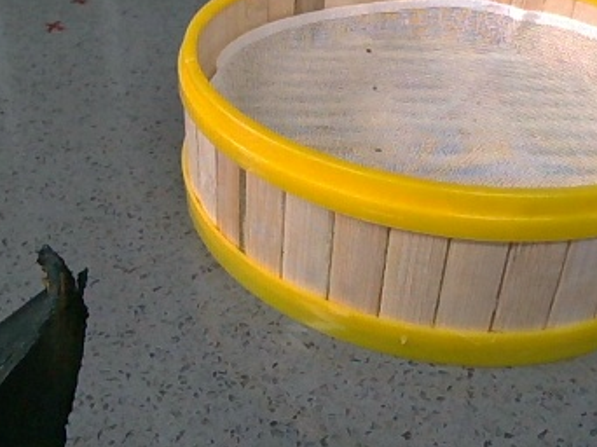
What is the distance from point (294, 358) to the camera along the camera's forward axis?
0.761ft

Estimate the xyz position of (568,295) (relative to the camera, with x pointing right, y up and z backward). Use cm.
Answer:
(8.4, -2.2, -21.8)

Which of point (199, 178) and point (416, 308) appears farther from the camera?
point (199, 178)

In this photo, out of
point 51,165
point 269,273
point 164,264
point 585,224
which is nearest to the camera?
point 585,224

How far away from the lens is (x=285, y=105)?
0.305m

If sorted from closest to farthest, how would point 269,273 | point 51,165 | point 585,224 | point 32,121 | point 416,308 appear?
point 585,224 < point 416,308 < point 269,273 < point 51,165 < point 32,121

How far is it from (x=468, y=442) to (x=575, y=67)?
213mm

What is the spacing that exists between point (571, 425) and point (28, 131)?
0.267m

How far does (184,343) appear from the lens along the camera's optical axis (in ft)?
0.773

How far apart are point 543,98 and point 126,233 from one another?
0.657ft

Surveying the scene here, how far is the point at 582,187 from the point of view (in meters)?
0.198

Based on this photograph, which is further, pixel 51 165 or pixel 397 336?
pixel 51 165

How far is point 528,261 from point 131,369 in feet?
0.417

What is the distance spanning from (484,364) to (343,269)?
5.7 cm

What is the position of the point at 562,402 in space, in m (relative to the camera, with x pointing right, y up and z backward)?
(0.083, -0.056, -0.222)

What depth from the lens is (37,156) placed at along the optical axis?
1.050 ft

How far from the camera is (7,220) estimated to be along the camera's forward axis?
0.282m

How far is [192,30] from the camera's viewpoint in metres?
0.282

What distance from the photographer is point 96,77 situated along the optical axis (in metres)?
0.383

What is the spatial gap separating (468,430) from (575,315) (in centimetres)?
5.1

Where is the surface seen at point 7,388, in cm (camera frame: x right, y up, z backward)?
(-3.2, -1.8, -8.0)

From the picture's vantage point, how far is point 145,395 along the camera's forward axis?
0.219m

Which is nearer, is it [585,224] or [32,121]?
[585,224]
